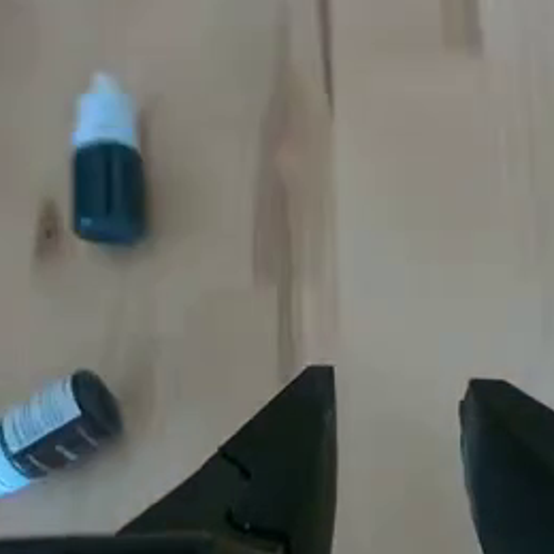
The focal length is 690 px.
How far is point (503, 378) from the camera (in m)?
0.170
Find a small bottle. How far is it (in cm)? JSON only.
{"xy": [50, 431], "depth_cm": 16.3}
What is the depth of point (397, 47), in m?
0.200
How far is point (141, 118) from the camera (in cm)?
20.5
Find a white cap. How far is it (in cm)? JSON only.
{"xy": [107, 111], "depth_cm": 19.0}
